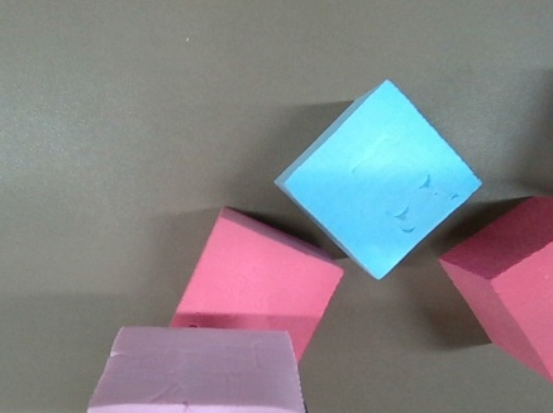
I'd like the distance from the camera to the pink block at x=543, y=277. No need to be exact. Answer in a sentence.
The range from the camera to the pink block at x=543, y=277 is 0.21 m.
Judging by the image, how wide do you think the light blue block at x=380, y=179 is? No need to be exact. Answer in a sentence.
The physical width of the light blue block at x=380, y=179 comes out to 0.06 m.
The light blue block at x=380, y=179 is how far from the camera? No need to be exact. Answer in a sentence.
From the lens, the light blue block at x=380, y=179 is about 0.21 m away.
